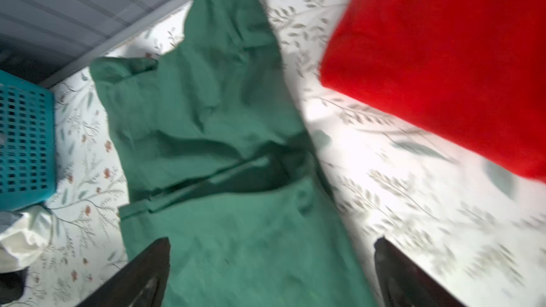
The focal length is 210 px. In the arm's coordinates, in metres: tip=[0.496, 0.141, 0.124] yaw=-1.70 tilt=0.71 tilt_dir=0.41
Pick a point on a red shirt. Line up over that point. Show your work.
Red shirt: at (467, 64)
Going straight down, the gripper lands at: (309, 212)
Gap right in the picture ≈ 0.101 m
Gap up in the picture ≈ 0.092 m
Picture right, in the arm's axes = (cos(yaw), sin(yaw)) = (cos(-1.70), sin(-1.70)) = (-0.129, -0.992)
Picture up, in the arm's axes = (-sin(yaw), cos(yaw)) = (0.992, -0.129)
Move = gap right × picture right + gap up × picture up = 0.101 × (-0.129, -0.992) + 0.092 × (0.992, -0.129) = (0.078, -0.112) m
Target = tip + move = (0.496, 0.141) + (0.078, -0.112) = (0.574, 0.029) m
Distance to move = √(0.078² + (-0.112)²) = 0.136 m
Lined up before moving (within 0.02 m)? 0.136 ≥ 0.02, so no
